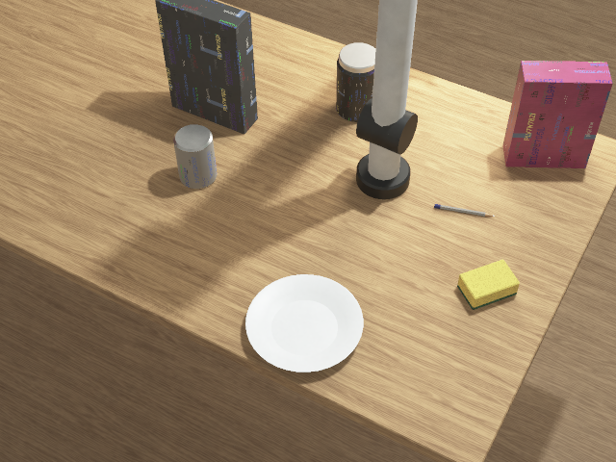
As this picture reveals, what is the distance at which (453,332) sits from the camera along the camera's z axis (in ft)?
5.24

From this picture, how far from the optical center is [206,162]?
1768 mm

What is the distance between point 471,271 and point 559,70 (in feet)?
1.34

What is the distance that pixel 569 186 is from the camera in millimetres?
1814

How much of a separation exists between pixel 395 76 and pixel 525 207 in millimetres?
396

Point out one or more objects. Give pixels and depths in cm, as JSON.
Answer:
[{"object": "jar", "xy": [354, 79], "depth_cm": 184.0}, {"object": "box", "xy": [555, 114], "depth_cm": 173.5}]

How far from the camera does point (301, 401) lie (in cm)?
250.2

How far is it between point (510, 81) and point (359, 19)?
639 mm

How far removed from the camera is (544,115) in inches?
68.44

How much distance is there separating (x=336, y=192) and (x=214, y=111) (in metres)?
0.32

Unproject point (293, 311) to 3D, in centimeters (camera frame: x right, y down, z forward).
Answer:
(-2.6, 14.0, 162.4)

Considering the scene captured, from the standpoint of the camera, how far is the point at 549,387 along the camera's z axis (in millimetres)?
2524

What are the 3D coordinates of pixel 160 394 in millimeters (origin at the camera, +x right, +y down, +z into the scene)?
(-401, 442, 2521)

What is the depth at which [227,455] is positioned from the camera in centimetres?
240.3

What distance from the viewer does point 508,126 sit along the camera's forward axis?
1.83 meters

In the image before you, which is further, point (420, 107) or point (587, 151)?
point (420, 107)

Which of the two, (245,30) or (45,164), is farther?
(45,164)

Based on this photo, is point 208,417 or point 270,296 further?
point 208,417
